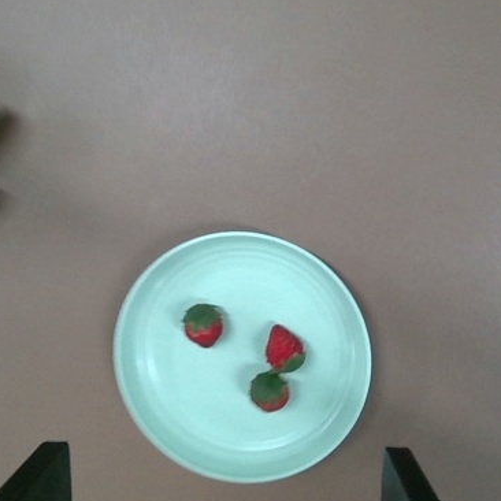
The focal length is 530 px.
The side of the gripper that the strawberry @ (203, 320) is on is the left.
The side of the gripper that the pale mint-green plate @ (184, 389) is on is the left.
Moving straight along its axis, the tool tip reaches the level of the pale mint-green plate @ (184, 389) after 27.1 cm.
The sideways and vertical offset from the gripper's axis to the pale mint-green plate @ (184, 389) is 5.3 cm to the left and 5.6 cm down.
